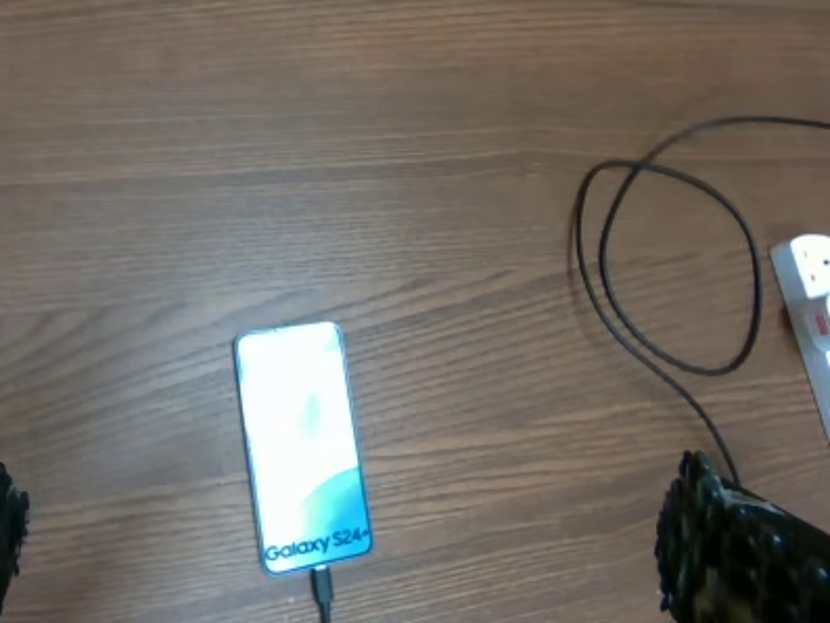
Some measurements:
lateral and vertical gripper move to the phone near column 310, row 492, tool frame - left: 2.7 cm, then down: 27.0 cm
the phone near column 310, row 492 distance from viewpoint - 45.8 cm
